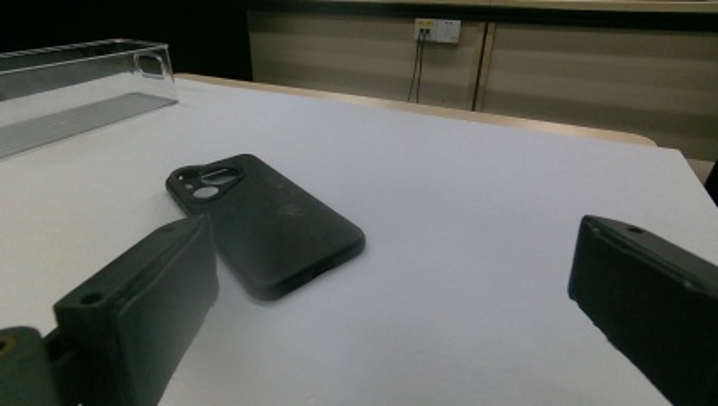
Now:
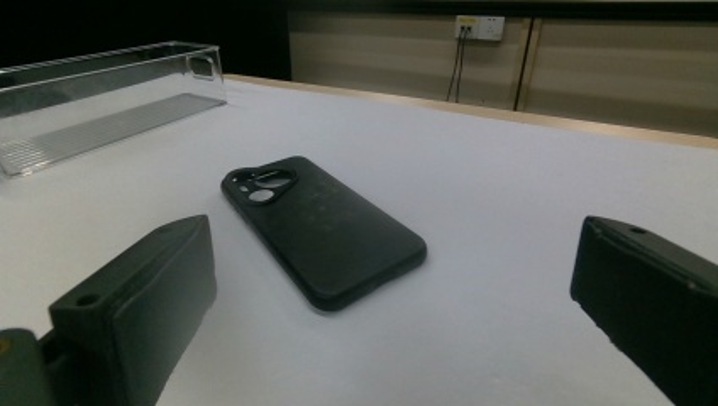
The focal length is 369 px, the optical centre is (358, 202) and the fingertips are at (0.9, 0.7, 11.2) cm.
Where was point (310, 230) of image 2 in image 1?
[252, 224]
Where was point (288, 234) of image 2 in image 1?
[230, 228]
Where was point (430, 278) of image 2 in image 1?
[369, 267]
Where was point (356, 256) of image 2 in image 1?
[295, 247]
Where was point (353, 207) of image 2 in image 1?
[296, 201]
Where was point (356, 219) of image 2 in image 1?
[298, 212]
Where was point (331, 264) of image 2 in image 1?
[269, 256]
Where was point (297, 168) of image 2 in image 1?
[243, 165]
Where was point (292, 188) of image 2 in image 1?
[237, 185]
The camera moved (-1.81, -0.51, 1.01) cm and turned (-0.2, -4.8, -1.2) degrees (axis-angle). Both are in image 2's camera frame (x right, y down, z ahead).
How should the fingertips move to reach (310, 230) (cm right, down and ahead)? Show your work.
In image 1: (252, 224)
Lens distortion: small
Corrected for the turn = (252, 224) rotated by (0.2, 4.8, 1.2) degrees = (284, 220)
Shift in x = 284 - 310 = -26 px
Pixels from centre = 284 - 358 = -74 px
Depth = (focal length * move right - pixels from centre * move ahead) / shift = (369 * (-1.81) - (-74) * 1.01) / (-26) = (-667.89 - (-74.74)) / (-26) = -593.15 / (-26) = 22.8 cm
Right of the camera = (x - centre x) * depth / focal length = (310 - 358) * 22.8 / 369 = -3.0 cm
Down from the camera = (y - centre y) * depth / focal length = (230 - 202) * 22.8 / 369 = 1.7 cm
From the fingertips = (right, down, depth) - fingertips = (-3.0, 1.7, 22.8) - (0.9, 0.7, 11.2) = (-3.9, 1.0, 11.6) cm
Between the fingers? no
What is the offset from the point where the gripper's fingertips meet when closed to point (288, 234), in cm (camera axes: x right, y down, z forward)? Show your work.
In image 1: (230, 228)
Lens distortion: small
Corrected for the turn = (230, 228) rotated by (0.2, 4.8, 1.2) degrees = (263, 224)
Shift in x = 263 - 288 = -25 px
Pixels from centre = 263 - 358 = -95 px
Depth = (focal length * move right - pixels from centre * move ahead) / shift = (369 * (-1.81) - (-95) * 1.01) / (-25) = (-667.89 - (-95.95)) / (-25) = -571.94 / (-25) = 22.9 cm
Right of the camera = (x - centre x) * depth / focal length = (288 - 358) * 22.9 / 369 = -4.3 cm
Down from the camera = (y - centre y) * depth / focal length = (234 - 202) * 22.9 / 369 = 2.0 cm
From the fingertips = (right, down, depth) - fingertips = (-4.3, 2.0, 22.9) - (0.9, 0.7, 11.2) = (-5.2, 1.3, 11.7) cm
Between the fingers? no
